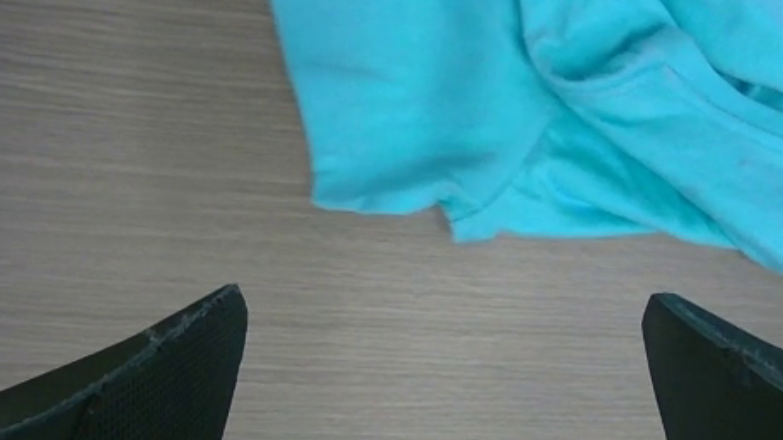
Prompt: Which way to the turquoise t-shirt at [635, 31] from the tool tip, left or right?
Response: right

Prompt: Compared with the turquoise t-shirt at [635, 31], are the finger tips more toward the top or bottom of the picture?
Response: bottom

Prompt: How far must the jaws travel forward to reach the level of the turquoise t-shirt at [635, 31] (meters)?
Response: 0.192 meters

